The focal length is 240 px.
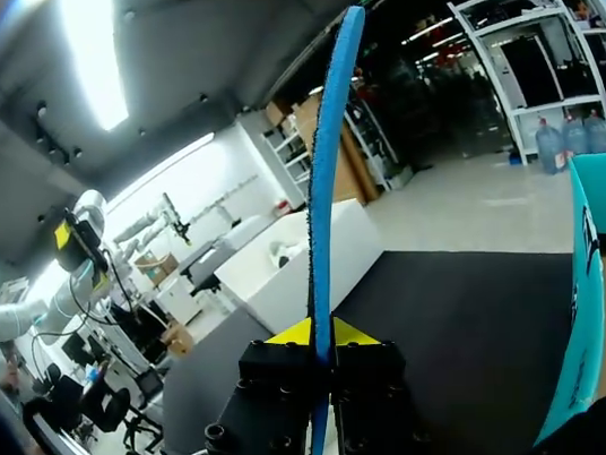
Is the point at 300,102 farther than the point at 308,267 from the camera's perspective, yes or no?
Yes

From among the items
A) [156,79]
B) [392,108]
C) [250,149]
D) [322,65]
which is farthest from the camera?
[250,149]

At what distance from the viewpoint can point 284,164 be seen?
5.117 meters

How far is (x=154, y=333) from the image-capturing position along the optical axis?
10.216ft

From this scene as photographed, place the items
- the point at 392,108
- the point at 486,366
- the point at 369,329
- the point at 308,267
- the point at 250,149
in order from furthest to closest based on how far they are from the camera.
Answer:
the point at 250,149
the point at 392,108
the point at 308,267
the point at 369,329
the point at 486,366

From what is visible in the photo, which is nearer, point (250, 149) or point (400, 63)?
point (400, 63)

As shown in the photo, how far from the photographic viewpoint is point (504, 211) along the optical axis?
1365 millimetres

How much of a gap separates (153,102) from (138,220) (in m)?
3.184

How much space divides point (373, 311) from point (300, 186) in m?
4.989

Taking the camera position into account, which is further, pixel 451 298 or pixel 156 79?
pixel 156 79

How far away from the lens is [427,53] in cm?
240.6

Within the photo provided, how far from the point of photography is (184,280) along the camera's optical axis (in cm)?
334.7

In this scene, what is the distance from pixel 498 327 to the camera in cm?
20.2

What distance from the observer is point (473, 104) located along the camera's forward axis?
7.791 ft

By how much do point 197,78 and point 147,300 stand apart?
13.263 feet

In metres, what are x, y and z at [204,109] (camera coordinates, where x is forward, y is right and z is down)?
(4.429, -2.185, -2.546)

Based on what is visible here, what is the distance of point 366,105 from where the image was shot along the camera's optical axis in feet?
9.882

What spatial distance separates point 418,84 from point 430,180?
5.166 feet

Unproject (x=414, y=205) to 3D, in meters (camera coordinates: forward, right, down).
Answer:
(2.421, 1.215, -0.250)

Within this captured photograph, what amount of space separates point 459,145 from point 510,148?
94.0 centimetres

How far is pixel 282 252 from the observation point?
649mm

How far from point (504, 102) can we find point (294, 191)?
4394 millimetres

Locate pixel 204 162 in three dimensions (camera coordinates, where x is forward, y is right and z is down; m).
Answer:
(4.497, -2.041, -1.328)
